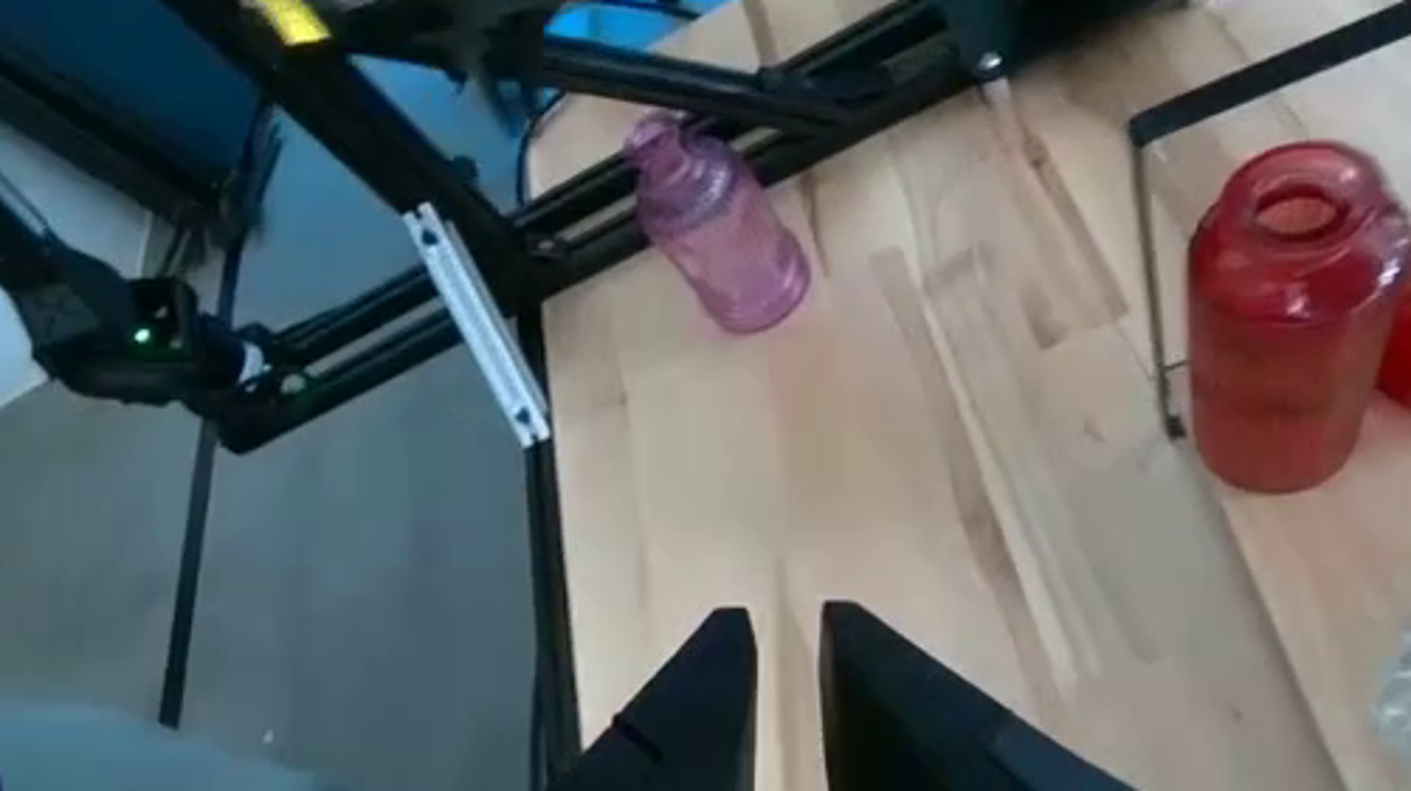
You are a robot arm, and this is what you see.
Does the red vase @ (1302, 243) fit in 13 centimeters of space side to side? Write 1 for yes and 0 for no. 1
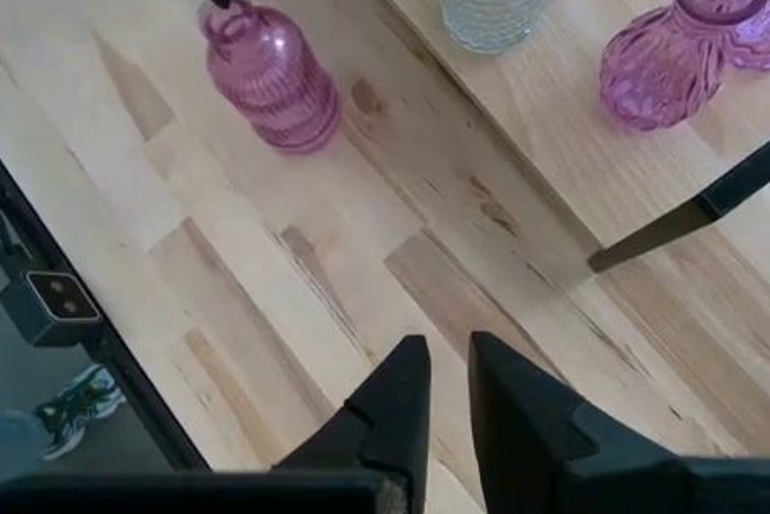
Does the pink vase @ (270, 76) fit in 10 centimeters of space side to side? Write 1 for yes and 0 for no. 1
